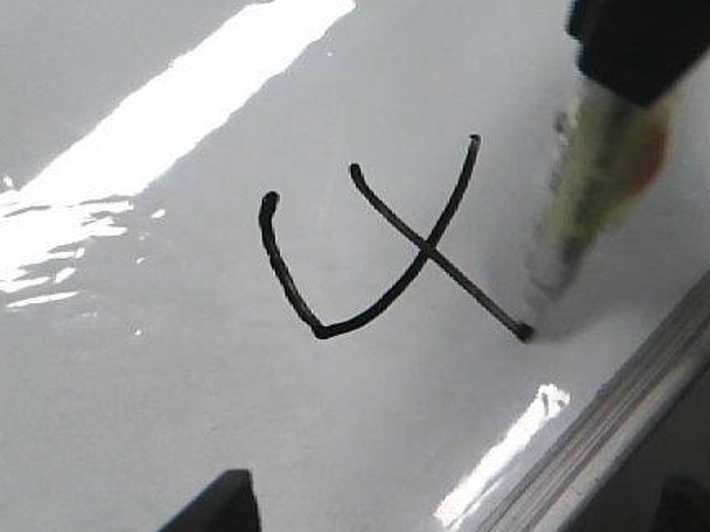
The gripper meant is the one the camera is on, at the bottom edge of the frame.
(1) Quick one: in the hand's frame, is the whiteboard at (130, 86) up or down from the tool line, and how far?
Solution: Go 0.046 meters up.
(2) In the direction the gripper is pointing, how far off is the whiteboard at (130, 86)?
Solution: 0.158 meters more.
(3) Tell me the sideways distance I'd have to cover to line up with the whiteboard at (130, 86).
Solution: 0.096 meters left to line up with the whiteboard at (130, 86).
